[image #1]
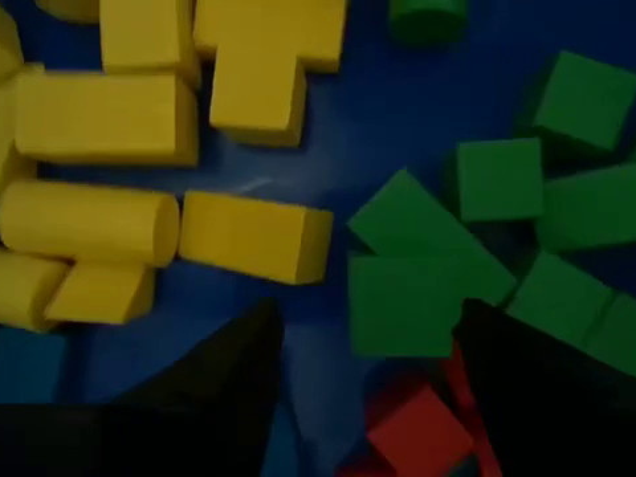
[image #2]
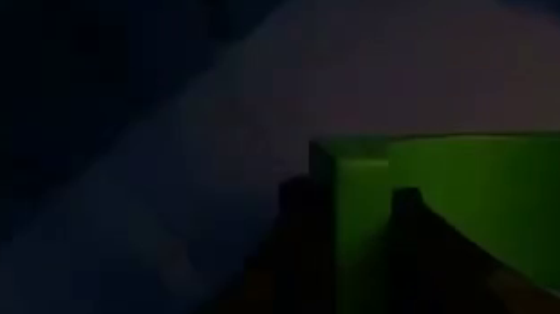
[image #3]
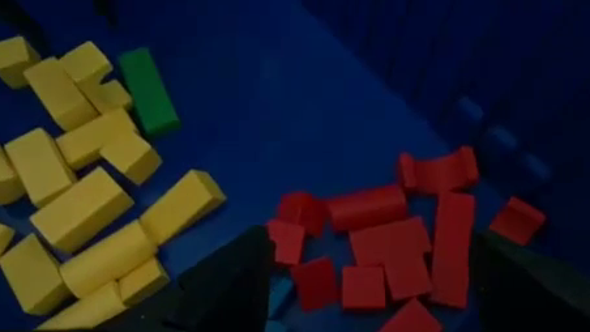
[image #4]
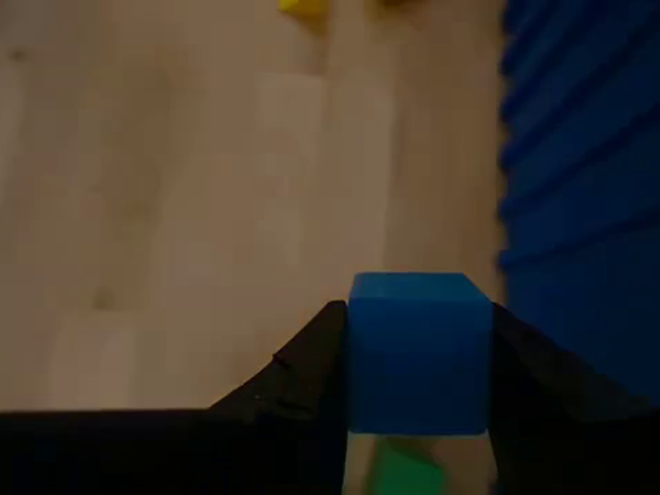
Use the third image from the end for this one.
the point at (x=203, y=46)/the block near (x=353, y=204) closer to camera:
the block near (x=353, y=204)
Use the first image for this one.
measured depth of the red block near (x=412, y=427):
16.2 centimetres
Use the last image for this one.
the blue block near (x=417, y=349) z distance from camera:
8.5 centimetres
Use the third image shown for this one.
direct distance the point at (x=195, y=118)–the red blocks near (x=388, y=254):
20.7 centimetres
